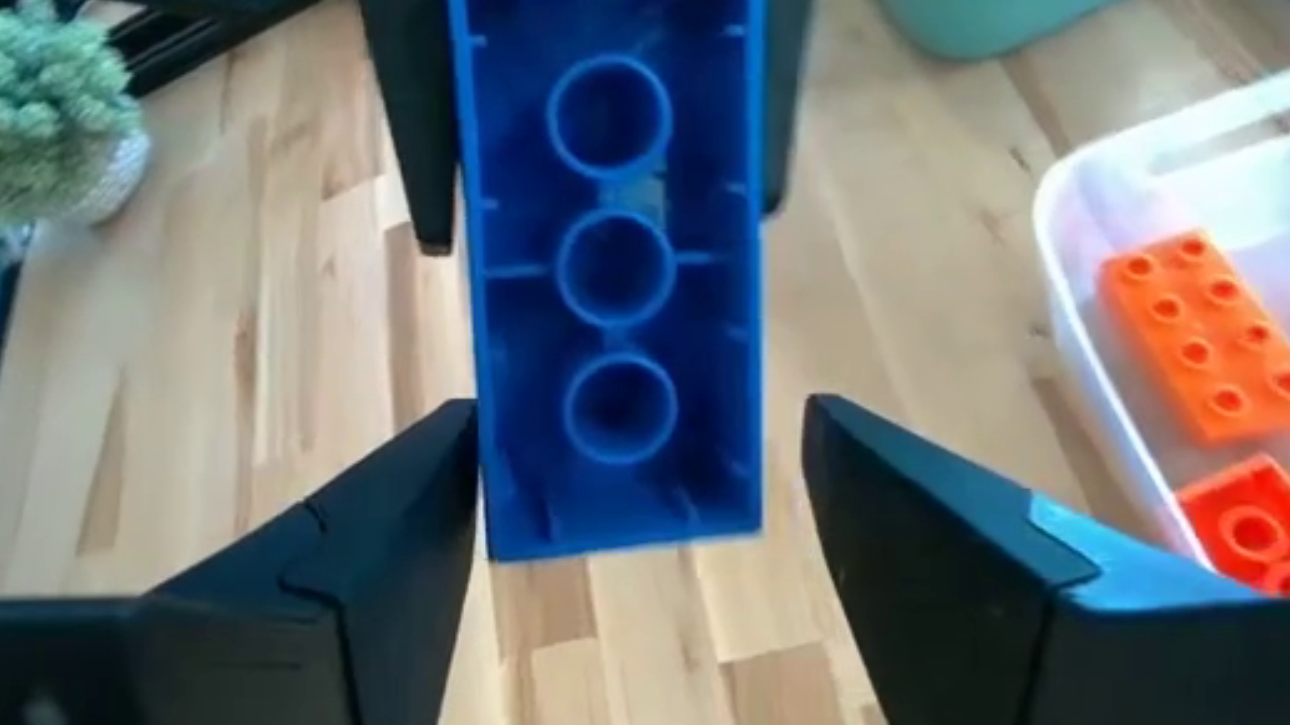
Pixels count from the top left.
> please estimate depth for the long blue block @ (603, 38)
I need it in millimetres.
96
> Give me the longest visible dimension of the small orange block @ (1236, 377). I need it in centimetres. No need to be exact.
6
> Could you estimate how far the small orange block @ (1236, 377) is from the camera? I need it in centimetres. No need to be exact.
24
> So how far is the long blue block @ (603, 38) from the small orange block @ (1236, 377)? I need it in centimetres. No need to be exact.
25
